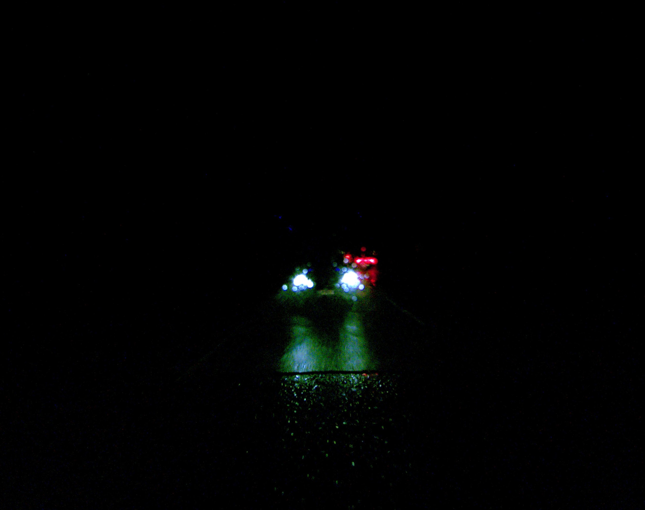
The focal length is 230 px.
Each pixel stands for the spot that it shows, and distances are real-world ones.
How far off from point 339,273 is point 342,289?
2.86 feet

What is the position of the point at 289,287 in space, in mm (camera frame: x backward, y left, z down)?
(-11141, 1679, 1476)

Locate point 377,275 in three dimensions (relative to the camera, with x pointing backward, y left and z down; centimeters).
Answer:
(-1652, -389, 130)

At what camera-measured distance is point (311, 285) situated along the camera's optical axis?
6415 millimetres

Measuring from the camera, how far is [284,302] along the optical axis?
814 cm

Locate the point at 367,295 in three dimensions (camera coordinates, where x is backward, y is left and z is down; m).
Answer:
(-8.94, -1.75, 1.52)

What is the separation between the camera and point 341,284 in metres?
6.42

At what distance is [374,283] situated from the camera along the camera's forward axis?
12610 mm

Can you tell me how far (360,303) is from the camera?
762 cm

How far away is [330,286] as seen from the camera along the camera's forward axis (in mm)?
6388

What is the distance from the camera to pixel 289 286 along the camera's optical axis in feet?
38.1

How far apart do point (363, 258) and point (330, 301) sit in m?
14.3

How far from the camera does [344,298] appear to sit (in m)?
6.48

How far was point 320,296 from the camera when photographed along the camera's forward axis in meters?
6.33
